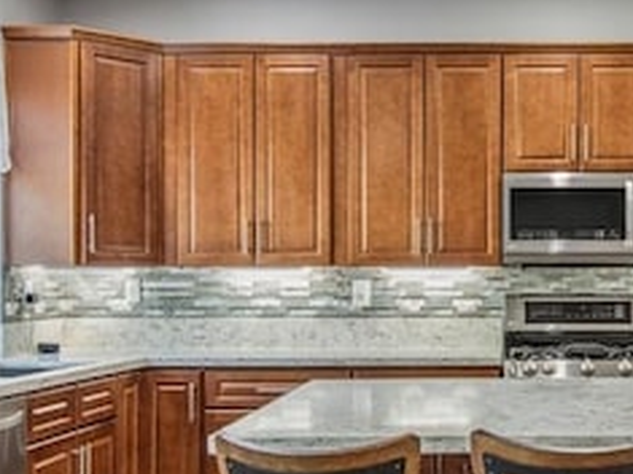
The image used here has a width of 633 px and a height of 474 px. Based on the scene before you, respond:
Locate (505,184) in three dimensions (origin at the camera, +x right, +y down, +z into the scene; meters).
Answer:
(0.95, -0.27, 4.72)

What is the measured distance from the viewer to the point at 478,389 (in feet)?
10.0

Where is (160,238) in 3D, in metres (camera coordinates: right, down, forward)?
(-0.76, 0.02, 5.14)

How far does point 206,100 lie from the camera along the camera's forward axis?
5.10 meters

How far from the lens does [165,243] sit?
16.8 feet

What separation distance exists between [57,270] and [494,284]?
2.30 m

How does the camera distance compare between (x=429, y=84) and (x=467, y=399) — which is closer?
(x=467, y=399)

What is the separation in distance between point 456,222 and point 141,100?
170 cm

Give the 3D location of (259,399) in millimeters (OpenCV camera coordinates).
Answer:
(-250, 781, 4646)

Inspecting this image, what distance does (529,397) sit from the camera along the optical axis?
2.82 meters

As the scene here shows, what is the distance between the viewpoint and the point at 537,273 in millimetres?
4963

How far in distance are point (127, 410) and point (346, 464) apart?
294 cm

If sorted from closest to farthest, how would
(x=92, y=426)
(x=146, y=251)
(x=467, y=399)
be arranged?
(x=467, y=399), (x=92, y=426), (x=146, y=251)

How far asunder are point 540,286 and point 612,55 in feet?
4.13

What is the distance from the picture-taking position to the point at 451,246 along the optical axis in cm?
481

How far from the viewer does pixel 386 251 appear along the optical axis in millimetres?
4875

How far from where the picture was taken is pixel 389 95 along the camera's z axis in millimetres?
4904

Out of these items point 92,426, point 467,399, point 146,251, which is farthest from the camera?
point 146,251

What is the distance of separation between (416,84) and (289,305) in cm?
138

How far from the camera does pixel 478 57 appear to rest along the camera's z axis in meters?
4.82

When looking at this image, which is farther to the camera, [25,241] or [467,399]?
[25,241]

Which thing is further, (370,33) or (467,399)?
(370,33)

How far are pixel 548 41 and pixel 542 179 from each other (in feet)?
2.46
